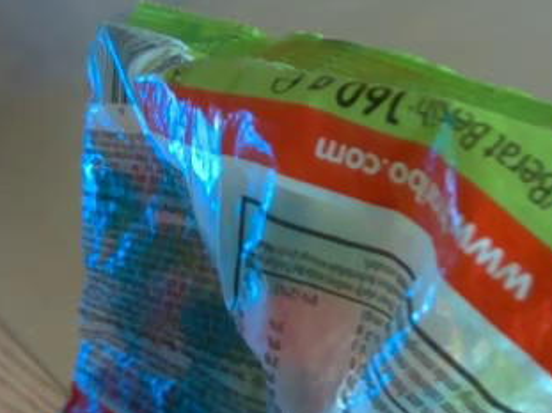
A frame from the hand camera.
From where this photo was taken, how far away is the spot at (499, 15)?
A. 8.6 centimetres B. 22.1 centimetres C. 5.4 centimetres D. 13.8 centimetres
B. 22.1 centimetres
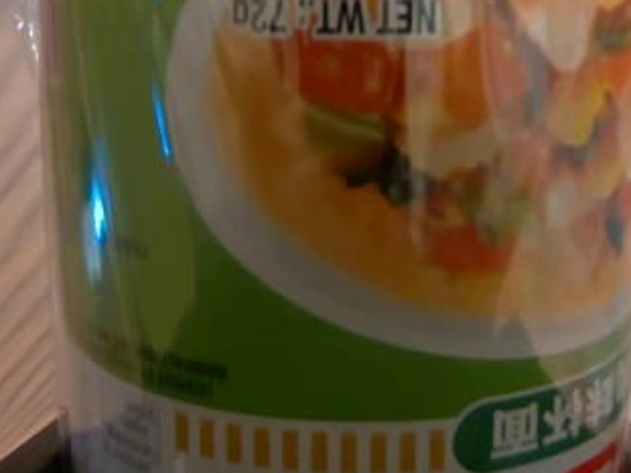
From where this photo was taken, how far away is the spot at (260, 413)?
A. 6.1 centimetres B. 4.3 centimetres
A. 6.1 centimetres
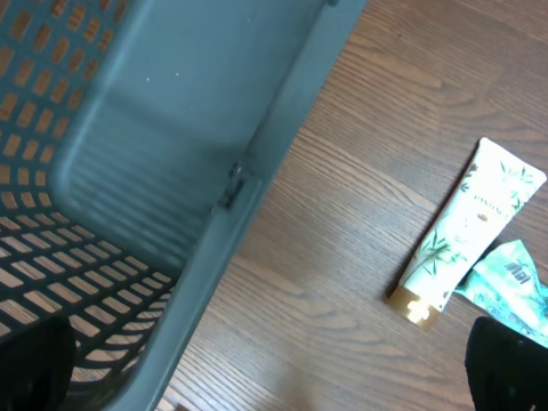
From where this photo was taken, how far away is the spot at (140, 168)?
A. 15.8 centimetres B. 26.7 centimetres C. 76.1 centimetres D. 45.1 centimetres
D. 45.1 centimetres
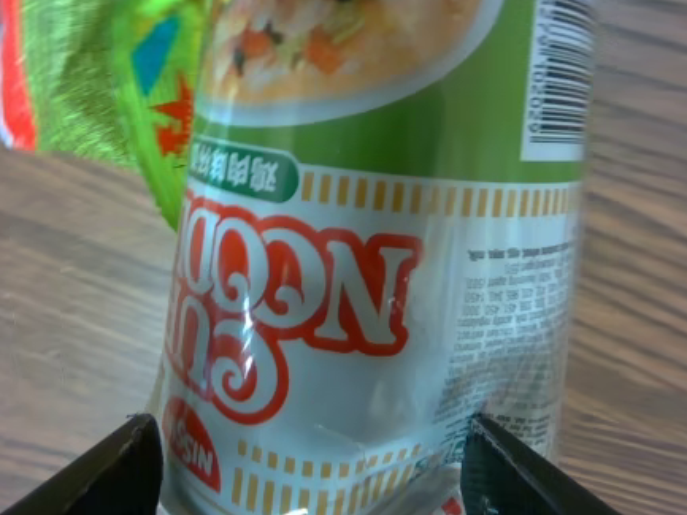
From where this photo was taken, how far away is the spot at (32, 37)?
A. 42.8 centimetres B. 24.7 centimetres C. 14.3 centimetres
C. 14.3 centimetres
